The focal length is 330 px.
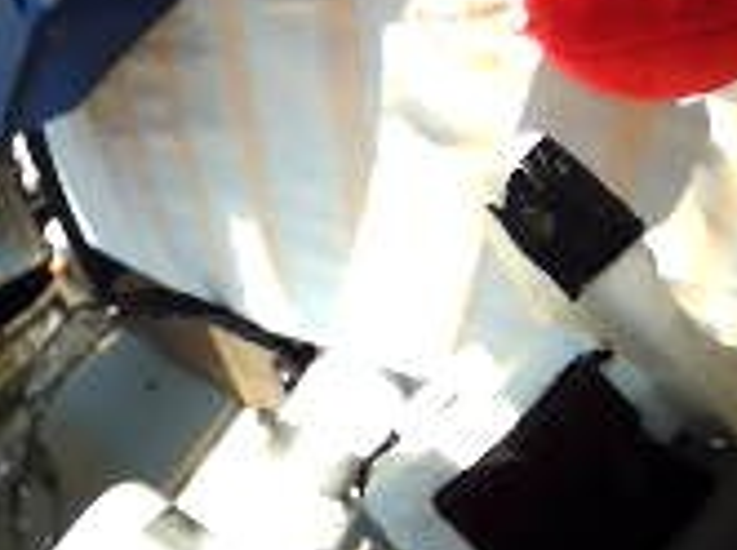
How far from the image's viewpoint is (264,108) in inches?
6.42

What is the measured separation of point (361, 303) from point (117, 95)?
25.2 centimetres

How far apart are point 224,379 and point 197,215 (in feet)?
10.636

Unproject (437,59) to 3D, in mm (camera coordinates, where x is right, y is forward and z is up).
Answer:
(30, 119, 87)

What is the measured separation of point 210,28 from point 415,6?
117mm

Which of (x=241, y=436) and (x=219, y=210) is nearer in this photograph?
(x=219, y=210)

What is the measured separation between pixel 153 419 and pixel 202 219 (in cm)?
371.9

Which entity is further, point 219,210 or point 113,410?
point 113,410

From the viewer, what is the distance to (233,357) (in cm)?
259.1

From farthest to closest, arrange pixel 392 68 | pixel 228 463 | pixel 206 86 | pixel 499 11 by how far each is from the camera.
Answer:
pixel 228 463 > pixel 206 86 > pixel 392 68 > pixel 499 11

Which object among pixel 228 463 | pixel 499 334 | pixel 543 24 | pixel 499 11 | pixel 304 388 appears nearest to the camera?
pixel 543 24

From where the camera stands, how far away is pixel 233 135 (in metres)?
0.182

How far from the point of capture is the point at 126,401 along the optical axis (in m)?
3.040

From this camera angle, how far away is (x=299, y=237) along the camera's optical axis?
0.217 metres

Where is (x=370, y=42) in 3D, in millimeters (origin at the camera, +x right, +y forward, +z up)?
(2, 122, 99)

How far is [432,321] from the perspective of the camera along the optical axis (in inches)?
8.73

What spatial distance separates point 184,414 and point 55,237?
3.164 m

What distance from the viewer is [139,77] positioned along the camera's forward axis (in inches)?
7.09

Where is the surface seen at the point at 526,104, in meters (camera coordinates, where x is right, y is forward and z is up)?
(0.067, 0.119, 0.066)

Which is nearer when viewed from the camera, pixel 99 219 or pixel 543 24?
pixel 543 24

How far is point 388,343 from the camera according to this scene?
25.4 cm

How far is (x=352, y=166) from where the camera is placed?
16.7 centimetres

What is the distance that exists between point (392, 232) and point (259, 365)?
8.258 ft
